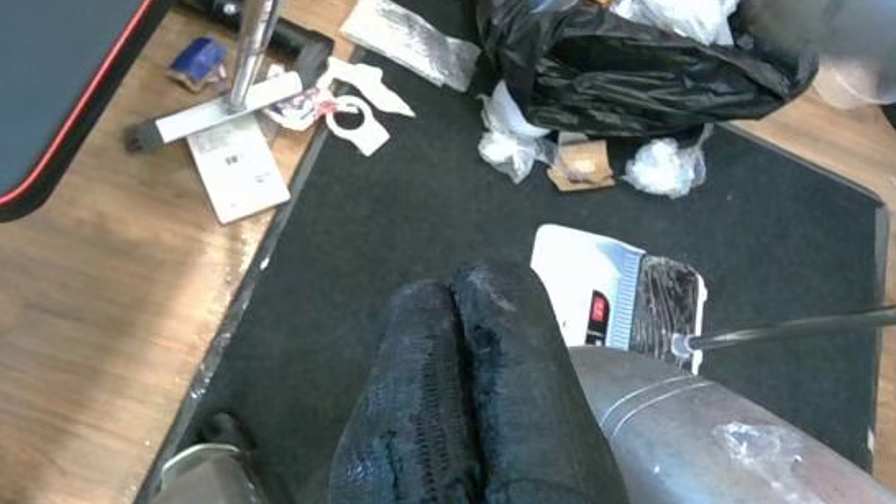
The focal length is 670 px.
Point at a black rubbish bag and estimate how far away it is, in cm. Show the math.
Location: (593, 73)
Edge pixels: (480, 33), (793, 98)
Apparent size = √((793 − 480)² + (98 − 33)²) = 320 px
Physical size ≈ 44.2 cm
Distance from the camera = focal length × physical size / apparent size = 670 × 44.2 / 320 = 92.5 cm
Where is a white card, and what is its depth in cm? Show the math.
Location: (238, 171)
Edge pixels: (221, 125), (256, 212)
Apparent size = √((256 − 221)² + (212 − 125)²) = 94 px
Physical size ≈ 12.4 cm
Distance from the camera = focal length × physical size / apparent size = 670 × 12.4 / 94 = 88.4 cm
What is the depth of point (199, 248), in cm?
82.0
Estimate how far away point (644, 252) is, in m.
0.906
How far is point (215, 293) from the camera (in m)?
0.811
